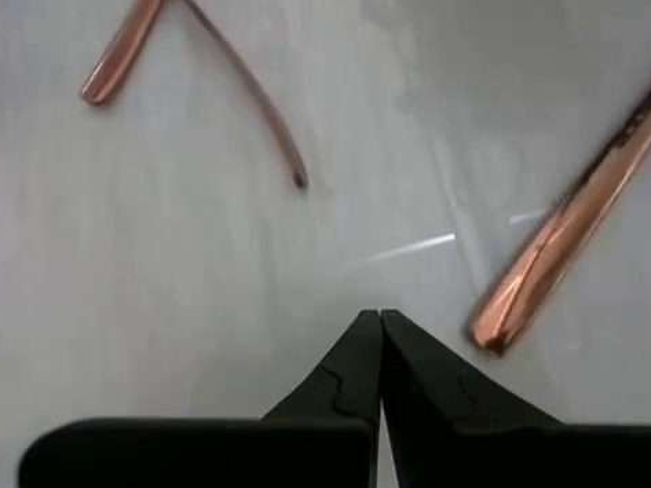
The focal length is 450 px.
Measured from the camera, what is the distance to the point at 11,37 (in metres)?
0.176

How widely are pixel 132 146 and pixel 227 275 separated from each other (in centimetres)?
6.1

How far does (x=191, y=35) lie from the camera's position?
0.562 feet

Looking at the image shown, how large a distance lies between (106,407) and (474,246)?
0.135m

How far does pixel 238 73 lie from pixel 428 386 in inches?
5.52

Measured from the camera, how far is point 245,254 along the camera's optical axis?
155mm

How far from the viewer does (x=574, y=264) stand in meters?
0.146

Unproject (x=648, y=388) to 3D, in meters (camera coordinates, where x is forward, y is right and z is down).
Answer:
(0.137, 0.103, 0.046)

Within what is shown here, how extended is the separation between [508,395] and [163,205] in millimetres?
133

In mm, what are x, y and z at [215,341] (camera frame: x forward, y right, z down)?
(151, -37, 33)

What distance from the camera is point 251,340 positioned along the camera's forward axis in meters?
0.151

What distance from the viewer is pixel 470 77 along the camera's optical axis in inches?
6.26

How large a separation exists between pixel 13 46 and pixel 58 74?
0.078 feet

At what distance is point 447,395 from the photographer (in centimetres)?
6.4

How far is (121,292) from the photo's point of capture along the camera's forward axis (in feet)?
0.513

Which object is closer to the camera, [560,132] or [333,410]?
[333,410]

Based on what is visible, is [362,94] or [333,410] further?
[362,94]

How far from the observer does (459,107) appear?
0.157m

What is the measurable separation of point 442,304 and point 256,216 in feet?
0.230

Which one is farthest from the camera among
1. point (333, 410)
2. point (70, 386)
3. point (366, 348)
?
point (70, 386)

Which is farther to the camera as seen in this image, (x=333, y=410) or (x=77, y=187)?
(x=77, y=187)

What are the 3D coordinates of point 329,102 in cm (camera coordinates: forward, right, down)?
(16.2, 0.2, -5.2)

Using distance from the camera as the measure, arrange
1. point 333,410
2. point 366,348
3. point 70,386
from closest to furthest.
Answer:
1. point 333,410
2. point 366,348
3. point 70,386
